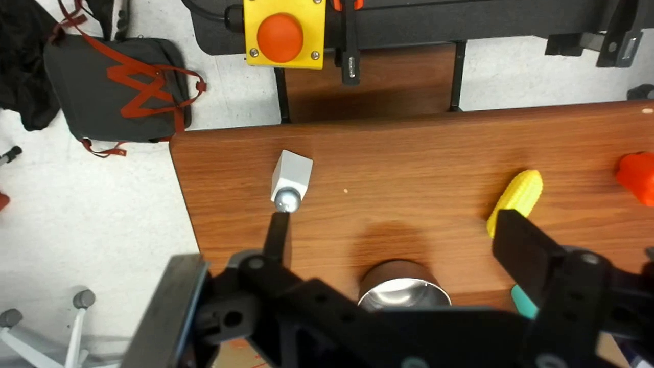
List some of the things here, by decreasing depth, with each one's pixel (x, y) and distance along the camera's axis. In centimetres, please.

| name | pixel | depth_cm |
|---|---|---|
| black jacket | [26, 89] | 101.7 |
| dark gray backpack | [136, 90] | 101.4 |
| silver metal bowl | [393, 283] | 49.9 |
| yellow toy corn | [522, 194] | 40.3 |
| white salt shaker | [291, 176] | 36.0 |

